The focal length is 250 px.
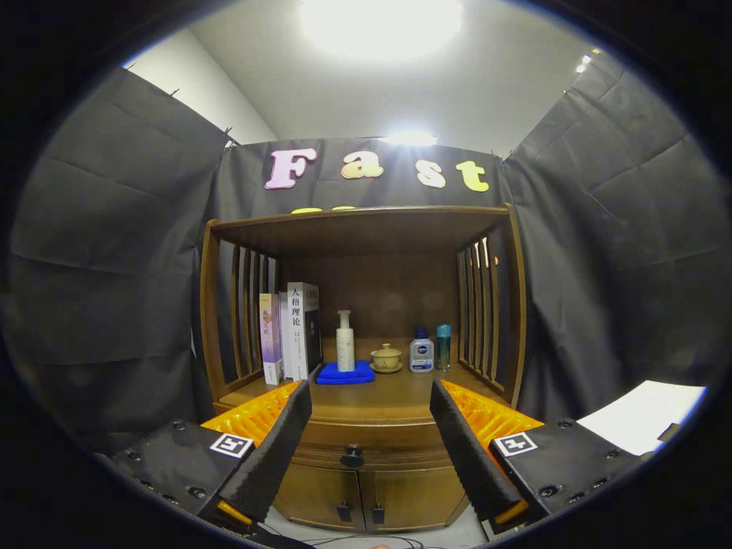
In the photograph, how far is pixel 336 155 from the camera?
54.09 inches

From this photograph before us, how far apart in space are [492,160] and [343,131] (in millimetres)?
2199

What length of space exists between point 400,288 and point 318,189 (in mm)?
880

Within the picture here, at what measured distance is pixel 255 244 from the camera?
532 mm

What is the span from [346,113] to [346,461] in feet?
11.47

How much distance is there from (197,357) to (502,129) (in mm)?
3850

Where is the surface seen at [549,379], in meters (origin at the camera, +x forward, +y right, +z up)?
(0.802, 0.825, -0.534)

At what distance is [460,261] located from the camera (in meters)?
0.67

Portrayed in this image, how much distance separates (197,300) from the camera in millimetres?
890

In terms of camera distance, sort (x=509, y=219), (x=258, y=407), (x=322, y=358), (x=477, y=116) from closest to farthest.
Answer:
(x=258, y=407) < (x=509, y=219) < (x=322, y=358) < (x=477, y=116)

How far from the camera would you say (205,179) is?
1.10m

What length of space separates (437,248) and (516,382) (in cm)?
43.3

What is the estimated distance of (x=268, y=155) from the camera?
131.9 centimetres

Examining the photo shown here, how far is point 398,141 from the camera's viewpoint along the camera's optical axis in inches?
59.63

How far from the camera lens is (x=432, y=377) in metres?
0.53

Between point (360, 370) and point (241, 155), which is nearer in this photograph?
point (360, 370)

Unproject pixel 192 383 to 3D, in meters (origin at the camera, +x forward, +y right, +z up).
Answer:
(0.745, -0.722, -0.498)

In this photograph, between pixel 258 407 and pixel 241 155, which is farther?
pixel 241 155

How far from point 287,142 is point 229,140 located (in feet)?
1.57

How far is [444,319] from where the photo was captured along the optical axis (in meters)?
0.68

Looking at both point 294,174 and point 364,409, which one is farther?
point 294,174

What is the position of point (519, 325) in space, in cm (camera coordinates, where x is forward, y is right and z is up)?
(32.9, 23.9, -8.8)

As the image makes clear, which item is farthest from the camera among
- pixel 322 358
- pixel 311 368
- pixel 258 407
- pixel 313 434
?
pixel 322 358
